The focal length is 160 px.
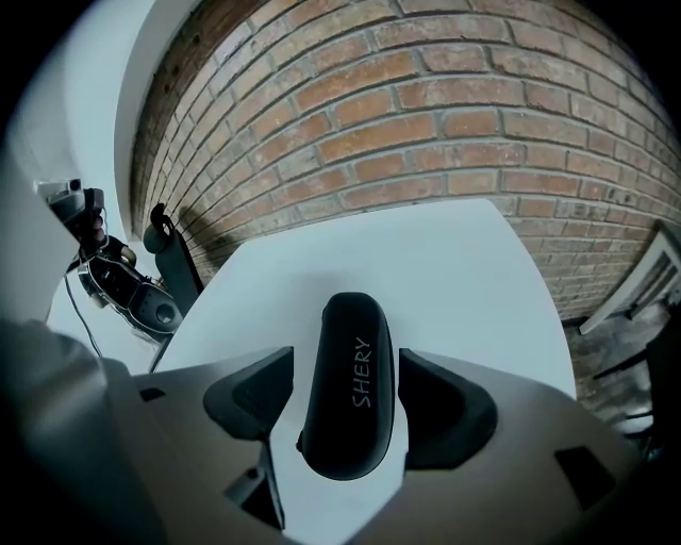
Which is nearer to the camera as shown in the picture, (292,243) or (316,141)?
(316,141)

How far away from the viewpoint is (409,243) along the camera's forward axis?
0.266m

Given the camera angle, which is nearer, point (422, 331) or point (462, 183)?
point (422, 331)

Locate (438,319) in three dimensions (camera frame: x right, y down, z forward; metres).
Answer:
(0.115, 0.056, 0.169)

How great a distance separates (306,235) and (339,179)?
16.6cm

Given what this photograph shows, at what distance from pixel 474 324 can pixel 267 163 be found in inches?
20.00

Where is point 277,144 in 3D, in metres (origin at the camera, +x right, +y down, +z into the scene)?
(-0.146, -0.295, 0.298)

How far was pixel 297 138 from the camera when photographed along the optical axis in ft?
0.929

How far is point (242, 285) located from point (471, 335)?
46.9cm

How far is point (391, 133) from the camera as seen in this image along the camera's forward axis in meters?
0.238

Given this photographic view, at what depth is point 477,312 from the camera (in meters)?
0.152

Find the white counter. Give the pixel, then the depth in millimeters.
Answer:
(426, 266), 223 millimeters

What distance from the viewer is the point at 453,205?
0.281 m

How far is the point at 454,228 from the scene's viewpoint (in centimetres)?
24.4

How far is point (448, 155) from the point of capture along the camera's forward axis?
0.765 ft

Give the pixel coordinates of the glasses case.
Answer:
(348, 366)

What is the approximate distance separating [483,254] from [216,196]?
742 millimetres

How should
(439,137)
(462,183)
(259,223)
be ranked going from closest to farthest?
(439,137), (462,183), (259,223)

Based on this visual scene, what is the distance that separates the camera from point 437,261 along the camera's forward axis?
0.720 feet
